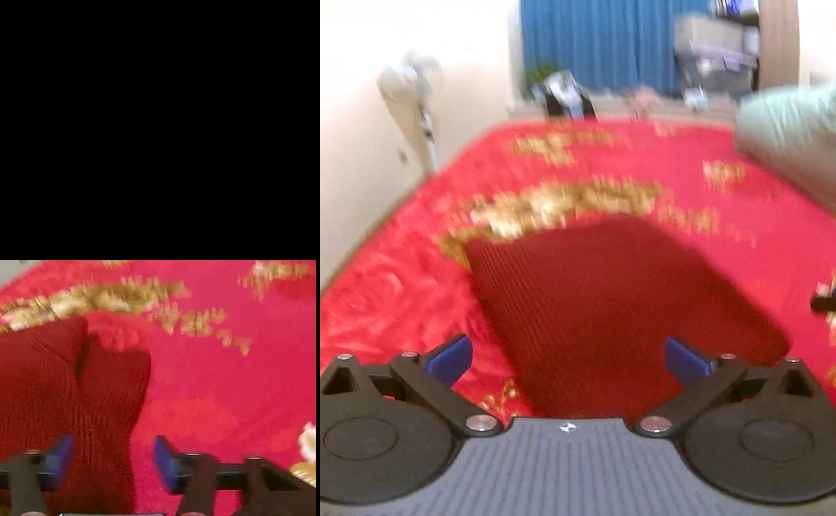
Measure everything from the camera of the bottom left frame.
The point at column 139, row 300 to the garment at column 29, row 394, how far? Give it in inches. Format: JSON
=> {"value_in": 14.6}
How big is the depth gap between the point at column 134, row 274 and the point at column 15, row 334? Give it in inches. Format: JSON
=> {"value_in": 13.9}
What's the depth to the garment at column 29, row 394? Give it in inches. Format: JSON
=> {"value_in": 9.6}
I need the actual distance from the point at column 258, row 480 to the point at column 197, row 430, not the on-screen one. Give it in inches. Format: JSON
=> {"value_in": 8.5}
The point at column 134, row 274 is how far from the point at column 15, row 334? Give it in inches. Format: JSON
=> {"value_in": 17.5}
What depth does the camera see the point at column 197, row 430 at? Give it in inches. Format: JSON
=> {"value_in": 11.5}
